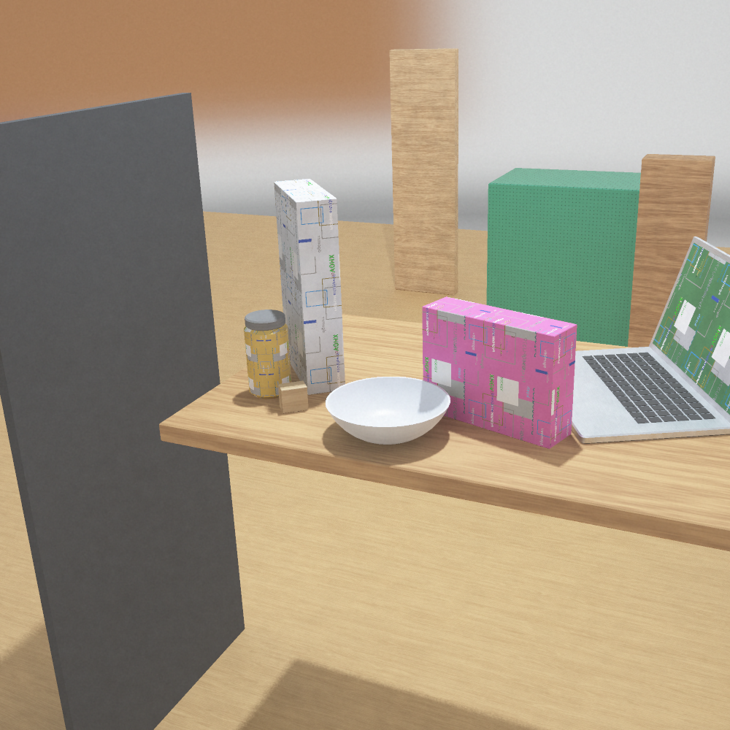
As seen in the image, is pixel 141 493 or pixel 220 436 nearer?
pixel 220 436

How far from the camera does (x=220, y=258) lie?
18.504 feet

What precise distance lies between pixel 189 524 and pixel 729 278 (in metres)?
1.210

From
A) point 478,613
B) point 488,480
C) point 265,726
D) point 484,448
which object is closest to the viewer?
point 488,480

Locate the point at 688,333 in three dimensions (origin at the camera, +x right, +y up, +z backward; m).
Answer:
(0.507, 0.050, -1.430)

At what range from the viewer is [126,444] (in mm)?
1749

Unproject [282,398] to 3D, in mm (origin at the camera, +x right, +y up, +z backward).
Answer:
(-124, -51, -1366)

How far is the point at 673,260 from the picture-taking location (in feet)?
11.668

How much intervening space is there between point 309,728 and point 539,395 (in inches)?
42.75

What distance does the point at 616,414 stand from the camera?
1304mm

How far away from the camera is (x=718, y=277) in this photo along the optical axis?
1.381 meters

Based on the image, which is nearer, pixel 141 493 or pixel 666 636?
pixel 141 493

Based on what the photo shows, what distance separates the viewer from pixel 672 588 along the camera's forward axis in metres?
2.356

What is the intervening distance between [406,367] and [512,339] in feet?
1.104

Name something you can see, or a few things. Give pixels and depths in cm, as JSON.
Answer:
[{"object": "box", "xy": [311, 282], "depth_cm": 137.4}, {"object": "jar", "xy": [266, 352], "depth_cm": 139.3}]

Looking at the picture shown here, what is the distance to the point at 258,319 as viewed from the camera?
4.561 feet

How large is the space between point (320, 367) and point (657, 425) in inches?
19.98

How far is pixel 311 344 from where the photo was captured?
1.408m
